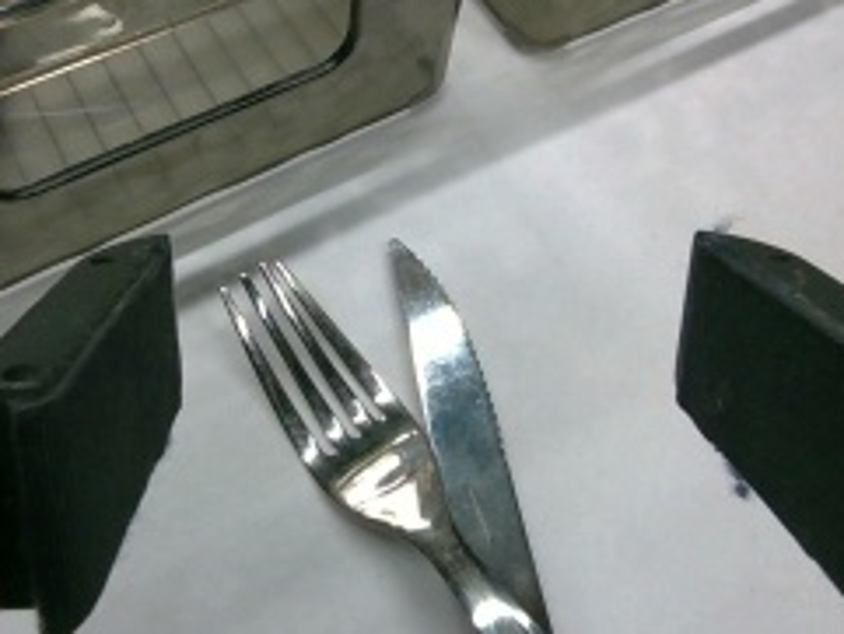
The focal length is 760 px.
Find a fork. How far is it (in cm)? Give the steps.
Pixel: (369, 453)
Endpoints: (336, 503), (423, 438)
Apparent size = sqrt((423 - 336)^2 + (503 - 438)^2) = 109 px
True size ≈ 2.2 cm
Depth = focal length * true size / apparent size = 760 * 2.2 / 109 = 15.3 cm
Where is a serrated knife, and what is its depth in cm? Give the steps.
Pixel: (460, 425)
Endpoints: (411, 252), (509, 589)
Apparent size = sqrt((509 - 411)^2 + (589 - 252)^2) = 351 px
True size ≈ 7.5 cm
Depth = focal length * true size / apparent size = 760 * 7.5 / 351 = 16.2 cm
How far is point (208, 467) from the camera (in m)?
0.158
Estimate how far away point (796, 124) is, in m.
0.212
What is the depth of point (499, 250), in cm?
18.7
